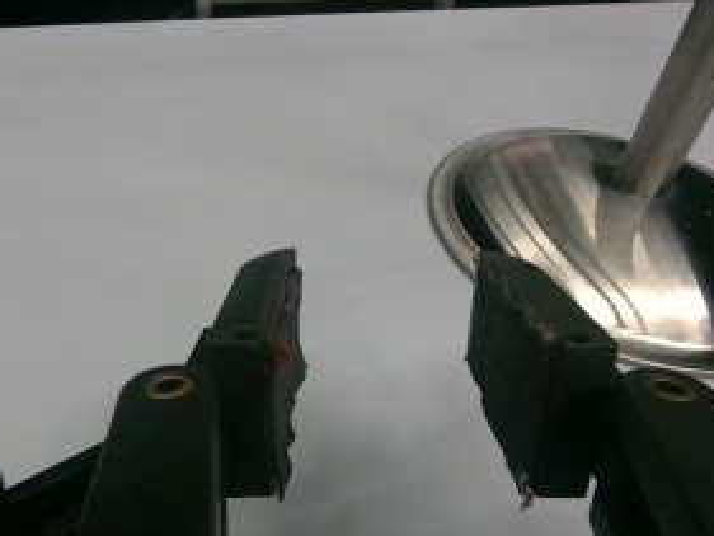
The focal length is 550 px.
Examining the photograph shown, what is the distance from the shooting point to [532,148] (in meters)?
0.24

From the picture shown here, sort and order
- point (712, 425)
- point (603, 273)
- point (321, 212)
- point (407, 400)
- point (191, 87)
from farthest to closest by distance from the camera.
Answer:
point (191, 87) → point (321, 212) → point (603, 273) → point (407, 400) → point (712, 425)

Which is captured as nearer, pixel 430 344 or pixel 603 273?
pixel 430 344

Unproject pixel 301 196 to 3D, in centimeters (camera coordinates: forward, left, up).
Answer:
(21.7, 2.2, 2.8)

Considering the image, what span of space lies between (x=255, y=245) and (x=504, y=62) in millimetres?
228

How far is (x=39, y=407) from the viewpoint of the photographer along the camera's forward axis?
5.38 inches

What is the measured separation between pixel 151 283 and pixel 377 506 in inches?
3.89

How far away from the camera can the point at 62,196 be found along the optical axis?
0.20 metres

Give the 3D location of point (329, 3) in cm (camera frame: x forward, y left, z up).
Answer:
(171.4, 8.8, 81.6)

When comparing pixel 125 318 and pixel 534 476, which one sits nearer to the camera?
pixel 534 476

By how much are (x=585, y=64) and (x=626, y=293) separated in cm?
22.4

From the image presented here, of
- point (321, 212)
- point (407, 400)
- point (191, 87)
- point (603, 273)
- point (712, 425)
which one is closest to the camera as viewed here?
point (712, 425)

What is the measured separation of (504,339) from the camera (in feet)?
0.28

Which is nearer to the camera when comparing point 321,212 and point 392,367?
point 392,367

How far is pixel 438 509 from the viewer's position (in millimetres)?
128

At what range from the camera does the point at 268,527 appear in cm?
12.0

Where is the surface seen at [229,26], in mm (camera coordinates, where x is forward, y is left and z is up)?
(346, 80, 152)

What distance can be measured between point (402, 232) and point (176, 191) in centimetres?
8.8

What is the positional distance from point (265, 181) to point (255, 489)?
16.2 cm

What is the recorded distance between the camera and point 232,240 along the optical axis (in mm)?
193

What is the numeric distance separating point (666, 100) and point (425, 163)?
9.3 cm

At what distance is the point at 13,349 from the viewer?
150 mm

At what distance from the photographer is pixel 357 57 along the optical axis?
1.074ft
